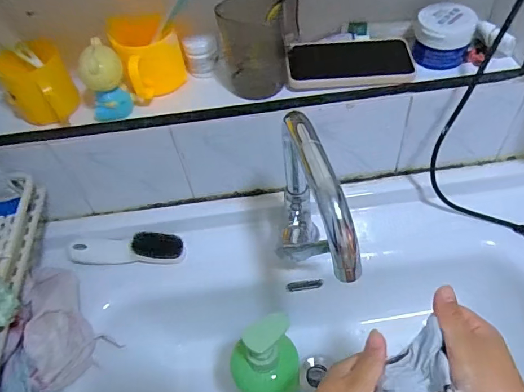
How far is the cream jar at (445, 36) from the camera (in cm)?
50.3
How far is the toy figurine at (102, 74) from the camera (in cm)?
47.8
